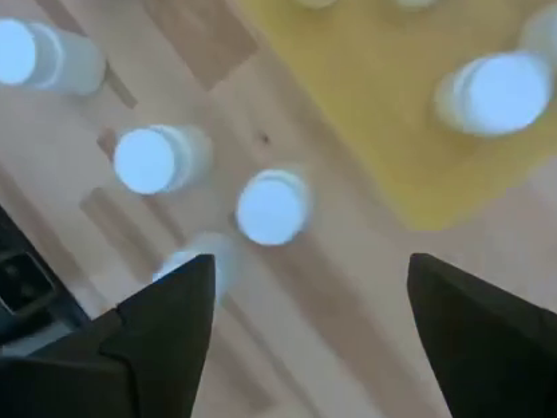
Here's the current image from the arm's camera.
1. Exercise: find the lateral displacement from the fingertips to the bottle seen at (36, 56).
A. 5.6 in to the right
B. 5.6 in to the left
B
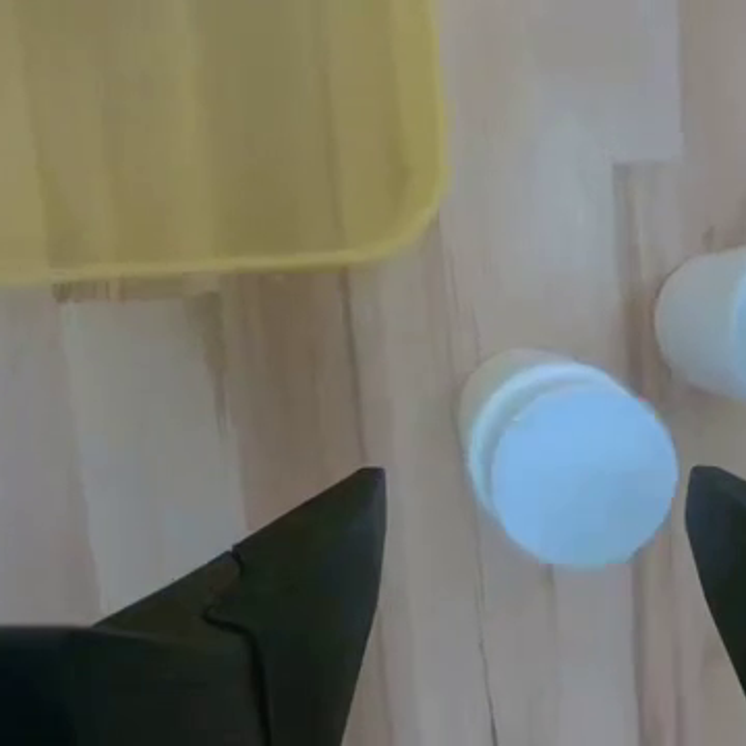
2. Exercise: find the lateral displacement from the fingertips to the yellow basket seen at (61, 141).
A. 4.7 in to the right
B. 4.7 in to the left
B
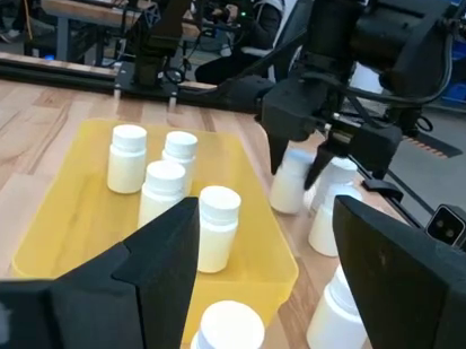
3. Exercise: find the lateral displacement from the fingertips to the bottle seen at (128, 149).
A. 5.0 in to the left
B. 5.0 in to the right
A
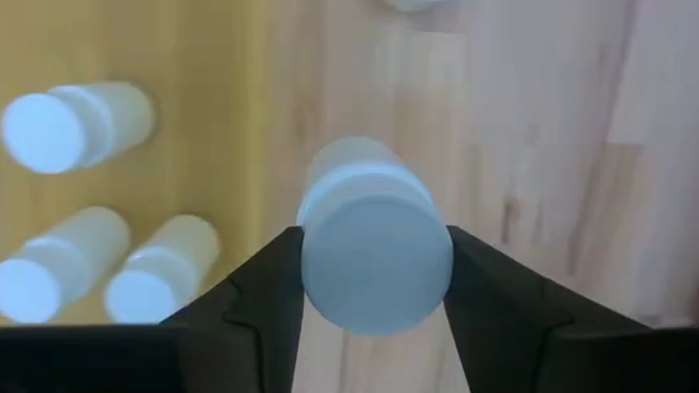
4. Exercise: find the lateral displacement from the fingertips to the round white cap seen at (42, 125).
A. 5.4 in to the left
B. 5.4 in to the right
A
